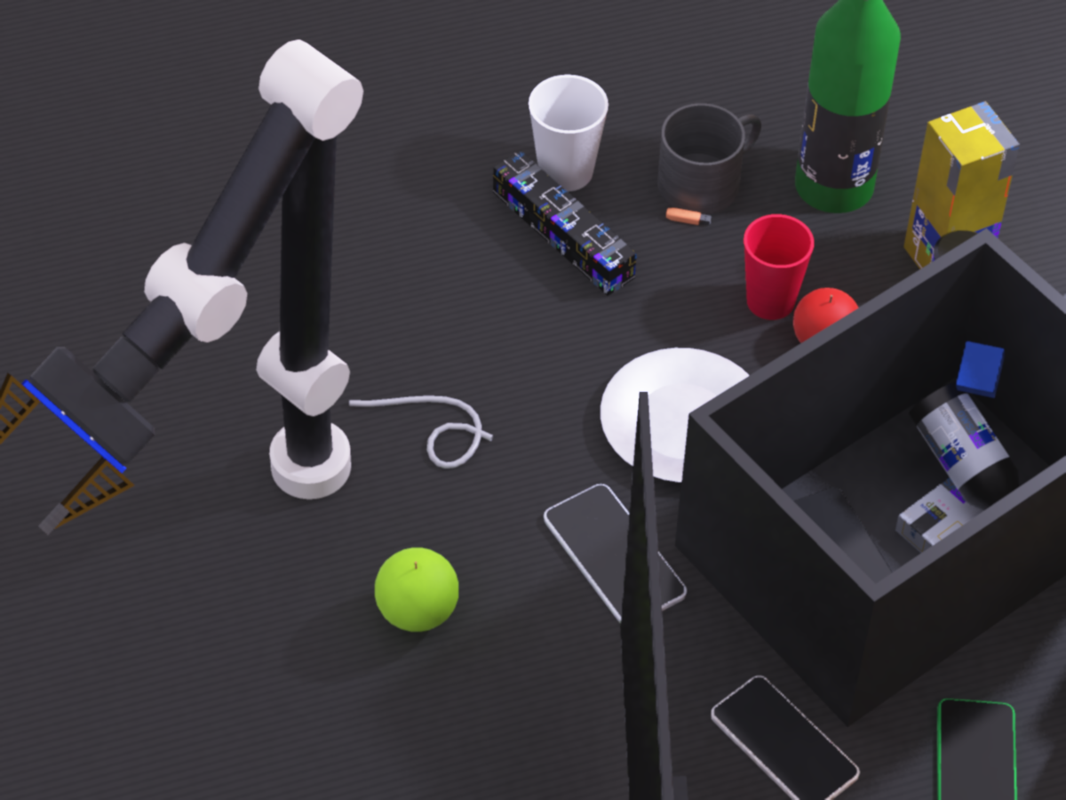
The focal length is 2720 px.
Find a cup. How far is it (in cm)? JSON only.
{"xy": [568, 128], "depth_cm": 299.8}
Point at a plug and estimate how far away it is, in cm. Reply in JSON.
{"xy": [688, 216], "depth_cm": 295.8}
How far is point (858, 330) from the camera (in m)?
2.616
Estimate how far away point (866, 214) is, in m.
2.978
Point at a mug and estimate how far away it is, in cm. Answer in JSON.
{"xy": [704, 156], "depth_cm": 302.0}
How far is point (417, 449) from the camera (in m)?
2.776
